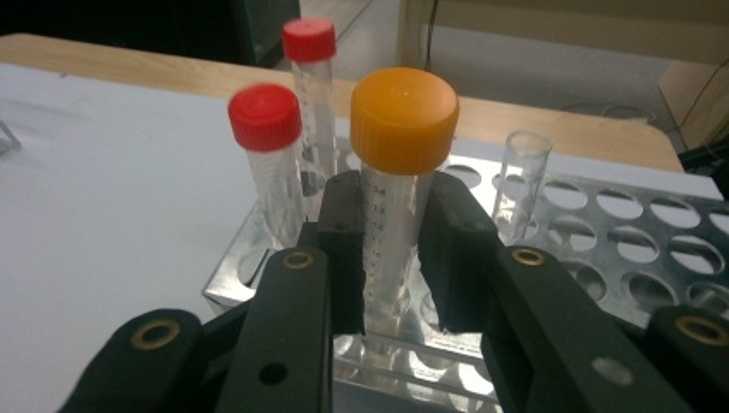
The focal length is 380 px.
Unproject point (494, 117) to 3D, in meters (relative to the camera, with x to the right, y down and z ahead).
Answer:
(0.130, -0.088, 0.373)

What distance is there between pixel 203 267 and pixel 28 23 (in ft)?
4.962

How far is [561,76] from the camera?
180.4 centimetres

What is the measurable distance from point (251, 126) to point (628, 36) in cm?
147.9

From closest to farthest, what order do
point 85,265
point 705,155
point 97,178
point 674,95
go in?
point 85,265 → point 97,178 → point 705,155 → point 674,95

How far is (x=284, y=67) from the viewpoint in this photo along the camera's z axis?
1.781 metres

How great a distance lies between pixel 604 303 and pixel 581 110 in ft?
5.754

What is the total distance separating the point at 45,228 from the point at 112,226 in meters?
0.044

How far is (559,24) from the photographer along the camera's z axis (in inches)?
47.93

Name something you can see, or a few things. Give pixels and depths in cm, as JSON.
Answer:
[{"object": "smooth orange screw cap", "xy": [401, 121], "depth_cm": 6.5}, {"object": "shiny perforated metal rack", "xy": [637, 224], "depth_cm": 15.7}]

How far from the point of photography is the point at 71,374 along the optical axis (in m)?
0.184

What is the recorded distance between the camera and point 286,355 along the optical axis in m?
0.052

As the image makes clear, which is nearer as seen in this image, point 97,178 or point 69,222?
point 69,222

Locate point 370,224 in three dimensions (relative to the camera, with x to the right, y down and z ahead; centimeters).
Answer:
(0.2, 0.4, 8.9)

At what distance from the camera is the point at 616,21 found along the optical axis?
1.163m

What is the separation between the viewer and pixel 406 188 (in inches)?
3.08

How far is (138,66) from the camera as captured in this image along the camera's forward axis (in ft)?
1.446
